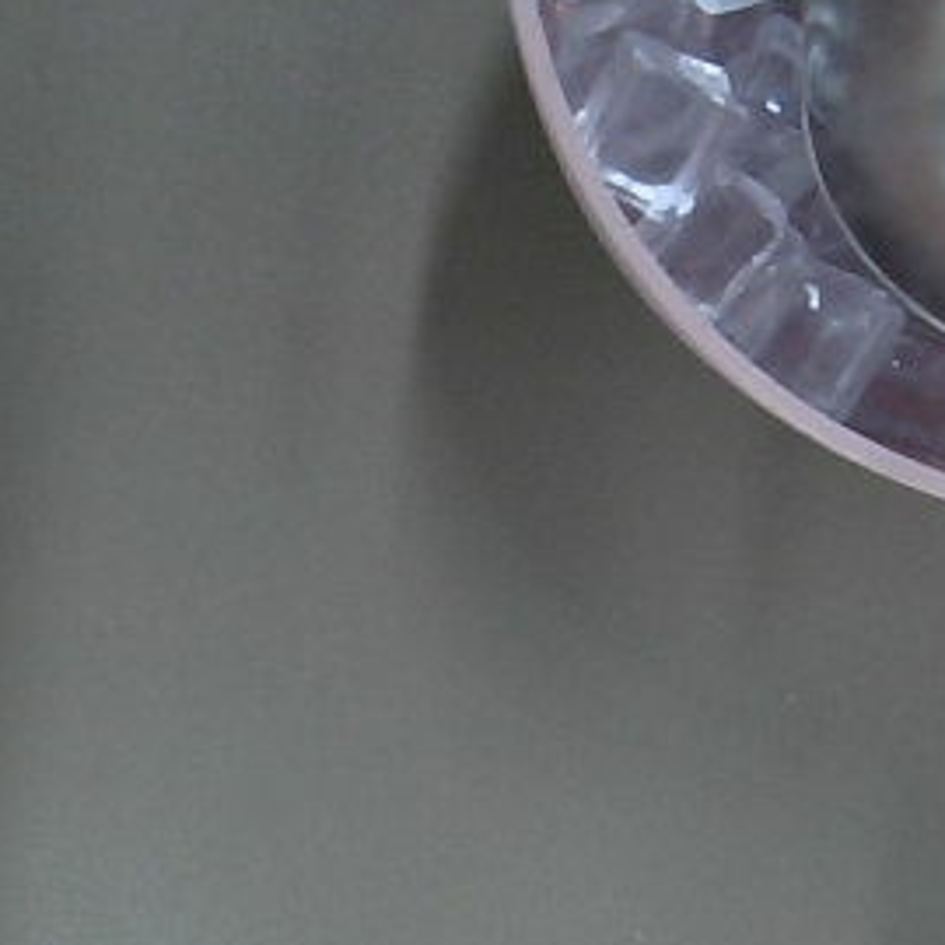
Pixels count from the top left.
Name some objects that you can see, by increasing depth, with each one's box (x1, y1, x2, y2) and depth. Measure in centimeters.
- clear ice cube: [640, 168, 788, 312]; 26.5 cm
- clear ice cube: [714, 242, 906, 416]; 26.5 cm
- clear ice cube: [578, 32, 732, 220]; 26.8 cm
- clear ice cube: [714, 7, 805, 130]; 27.4 cm

